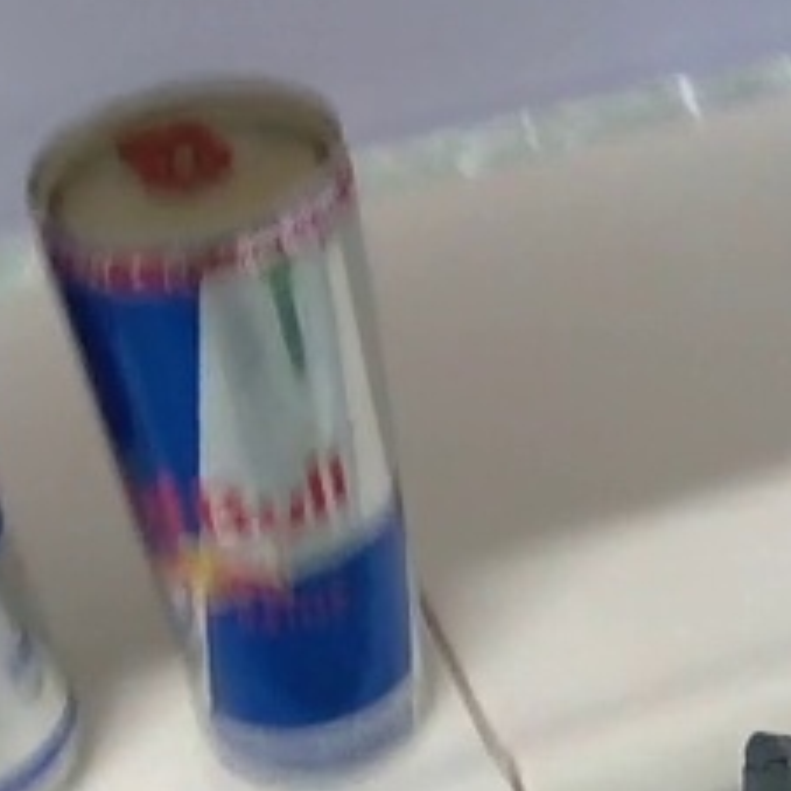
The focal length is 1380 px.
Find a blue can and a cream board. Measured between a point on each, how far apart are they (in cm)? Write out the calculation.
Blue can: at (197, 204), depth ≈ 21.2 cm
Cream board: at (789, 439), depth ≈ 36.0 cm
Gap across the image ≈ 13.5 cm
Depth gap = 36.0 - 21.2 = 14.8 cm
Straight-line distance = √(gap across the image² + depth gap²) = √(13.5² + 14.8²) = 20.0 cm
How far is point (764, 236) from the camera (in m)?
0.429
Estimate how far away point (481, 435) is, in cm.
37.3
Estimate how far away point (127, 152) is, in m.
0.224
